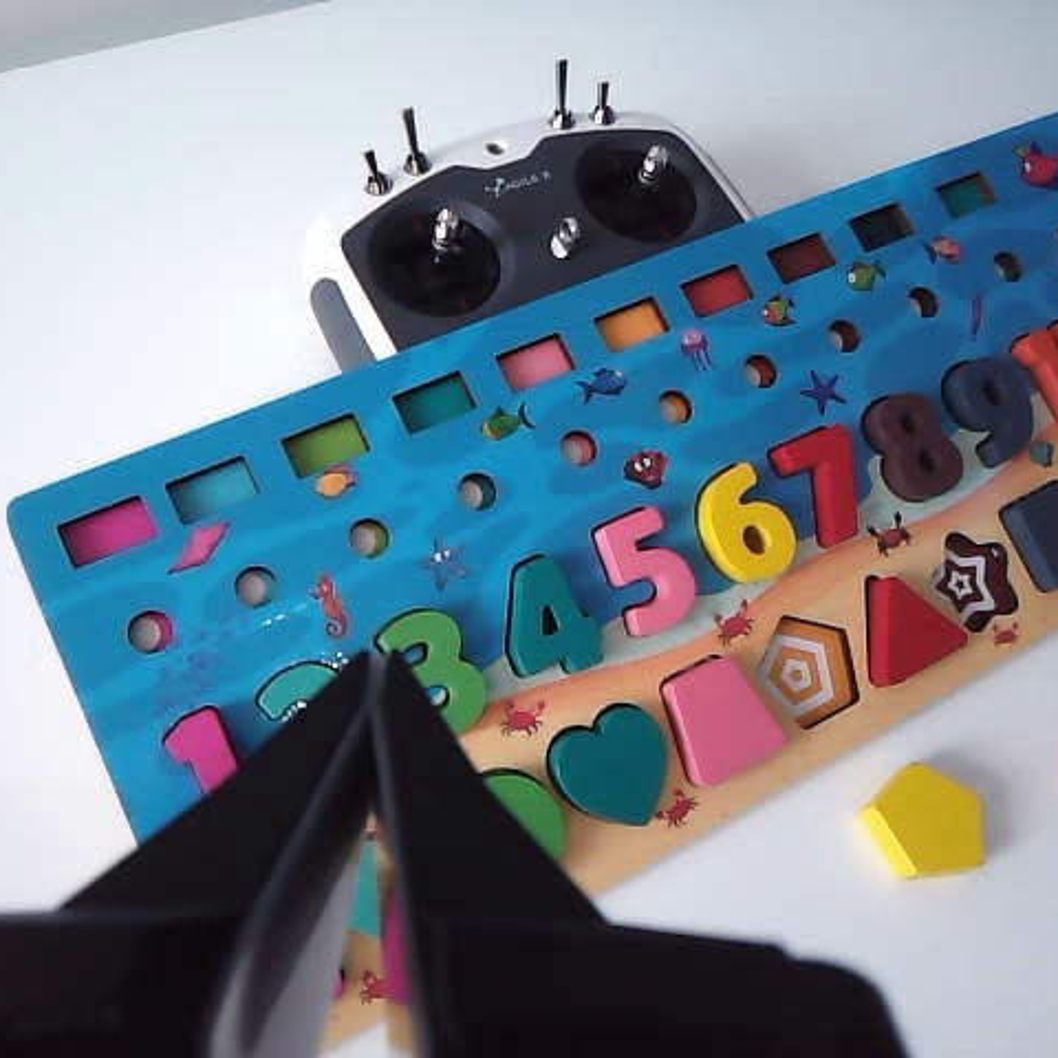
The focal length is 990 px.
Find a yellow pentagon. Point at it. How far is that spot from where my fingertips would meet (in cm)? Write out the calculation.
Where the fingertips would meet: pixel (387, 681), depth ~ 13.7 cm
Yellow pentagon: pixel (924, 816), depth ~ 31.4 cm
Ahead = object depth - fingertip depth = 31.4 - 13.7 = 17.7 cm
Right of the fingertips ~ 16.1 cm
Down from the fingertips ~ 6.8 cm
Total distance = sqrt(ahead**2 + right**2 + down**2) = sqrt(17.7**2 + 16.1**2 + 6.8**2) = 24.9 cm
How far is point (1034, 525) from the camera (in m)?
0.35
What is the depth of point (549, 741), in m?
0.31
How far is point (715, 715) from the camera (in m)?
0.31
